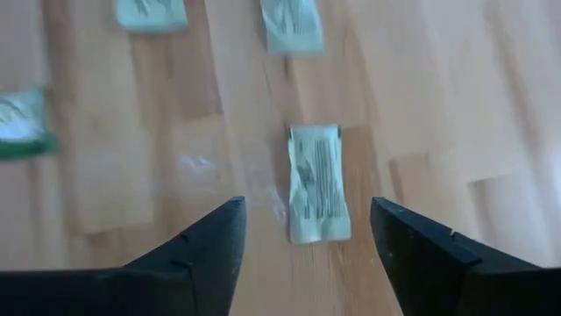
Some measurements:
I need to know: is point 505,101 over 9 cm from the camera? Yes or no?
Answer:
Yes
Distance of point 391,184 relative to point 90,160? Answer in a sentence.
Answer:
Taking depth into account, point 90,160 and point 391,184 are 16.2 cm apart.
Which of point 90,160 or point 428,92 is the shorter distance from the camera? Answer in a sentence.
Answer:
Looking at point 90,160 and point 428,92, what sits nearer the lens is point 90,160.
what is distance of point 391,184 to the camera
Answer in a sentence.
Answer:
The distance from the camera to point 391,184 is 16.2 cm.
Looking at this photo, what's the depth of point 437,123? Answer in a sentence.
Answer:
The camera sees point 437,123 at a depth of 16.9 cm.
